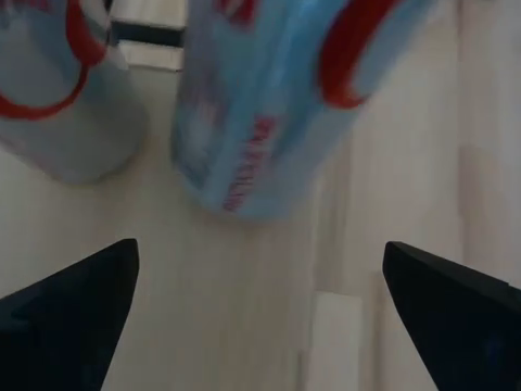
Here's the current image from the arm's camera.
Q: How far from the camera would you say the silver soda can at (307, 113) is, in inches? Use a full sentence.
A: From the lens, the silver soda can at (307, 113) is about 3.8 inches away.
